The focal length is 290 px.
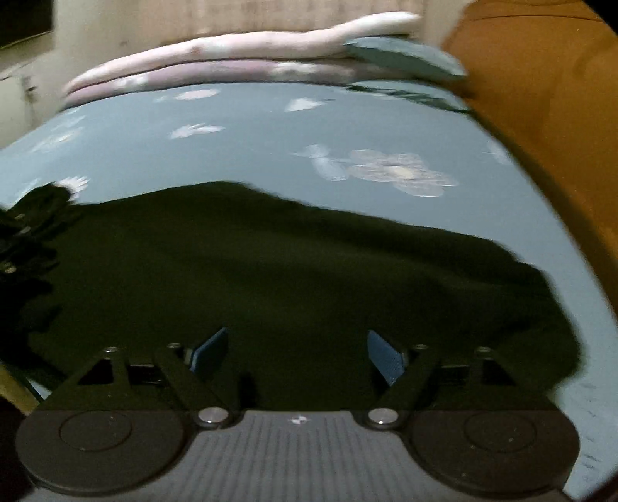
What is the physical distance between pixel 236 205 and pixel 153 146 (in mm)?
314

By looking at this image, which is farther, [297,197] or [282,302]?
[297,197]

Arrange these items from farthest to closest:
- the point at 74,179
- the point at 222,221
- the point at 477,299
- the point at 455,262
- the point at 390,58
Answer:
1. the point at 390,58
2. the point at 74,179
3. the point at 222,221
4. the point at 455,262
5. the point at 477,299

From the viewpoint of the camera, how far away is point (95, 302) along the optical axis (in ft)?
0.672

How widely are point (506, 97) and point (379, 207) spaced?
643mm

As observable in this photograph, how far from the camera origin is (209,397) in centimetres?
6.5

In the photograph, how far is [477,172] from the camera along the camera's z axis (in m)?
0.417

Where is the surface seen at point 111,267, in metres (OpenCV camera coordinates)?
(-0.180, 0.003, 0.232)

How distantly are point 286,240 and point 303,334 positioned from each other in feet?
0.300

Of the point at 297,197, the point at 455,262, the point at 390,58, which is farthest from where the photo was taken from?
the point at 390,58

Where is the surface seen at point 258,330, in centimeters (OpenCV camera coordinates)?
(-2.9, 4.5, 19.3)

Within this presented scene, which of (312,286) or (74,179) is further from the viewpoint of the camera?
(74,179)

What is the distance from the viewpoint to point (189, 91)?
31.64 inches

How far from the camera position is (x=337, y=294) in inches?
8.05

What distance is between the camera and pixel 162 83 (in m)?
0.925

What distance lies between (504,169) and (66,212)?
740 mm

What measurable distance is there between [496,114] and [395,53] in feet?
1.245

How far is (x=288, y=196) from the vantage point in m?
0.327

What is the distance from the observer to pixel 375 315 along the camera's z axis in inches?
7.44

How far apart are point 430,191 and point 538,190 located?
0.927 ft

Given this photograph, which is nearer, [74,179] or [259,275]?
[259,275]

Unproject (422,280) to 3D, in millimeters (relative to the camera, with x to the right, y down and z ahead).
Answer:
(88, 11, 195)

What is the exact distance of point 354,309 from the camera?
0.639 feet
